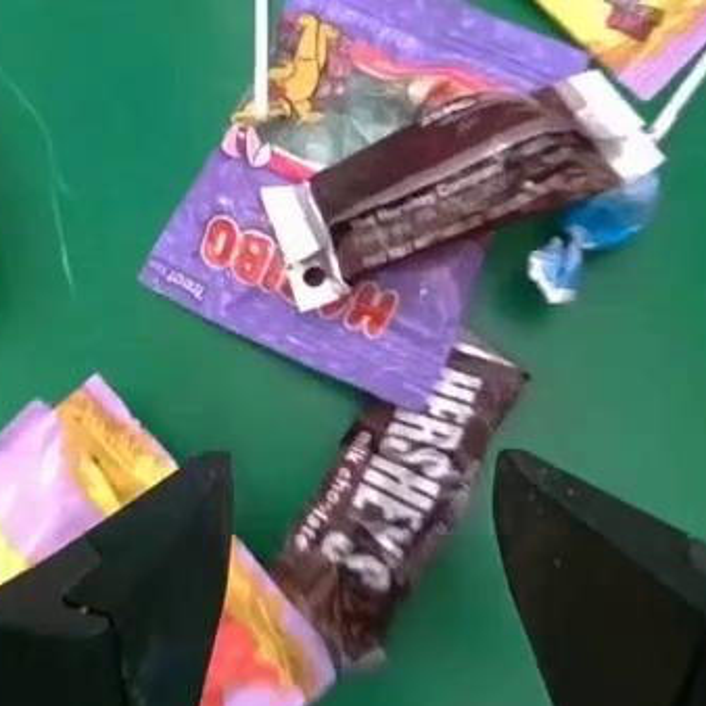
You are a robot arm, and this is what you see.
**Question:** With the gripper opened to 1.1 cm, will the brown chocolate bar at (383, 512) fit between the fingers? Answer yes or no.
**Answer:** No.

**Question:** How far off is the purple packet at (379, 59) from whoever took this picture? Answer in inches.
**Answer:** 6.5 in.

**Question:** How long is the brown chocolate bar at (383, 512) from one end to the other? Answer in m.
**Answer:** 0.066 m.

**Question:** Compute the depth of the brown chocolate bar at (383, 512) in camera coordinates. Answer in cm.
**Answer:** 13.4 cm.

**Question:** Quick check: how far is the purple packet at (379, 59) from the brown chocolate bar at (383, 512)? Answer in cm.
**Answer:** 10.8 cm.

